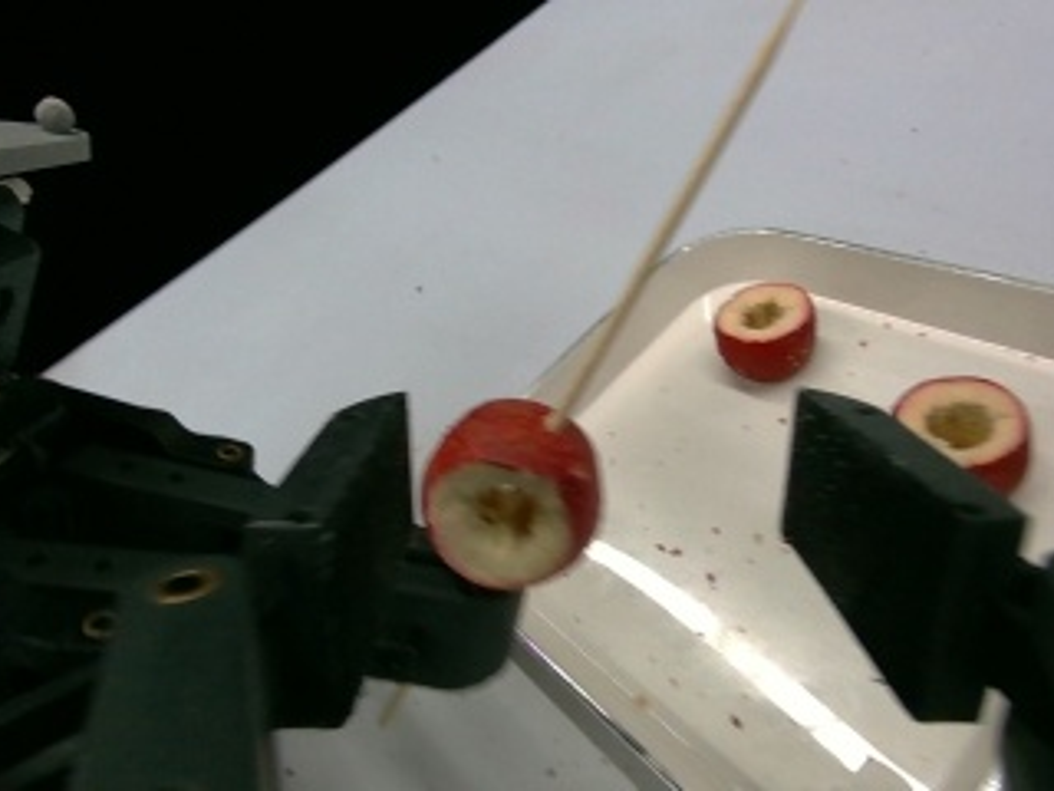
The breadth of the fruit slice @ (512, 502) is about 3cm.
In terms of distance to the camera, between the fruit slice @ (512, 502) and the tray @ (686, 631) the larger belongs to the tray.
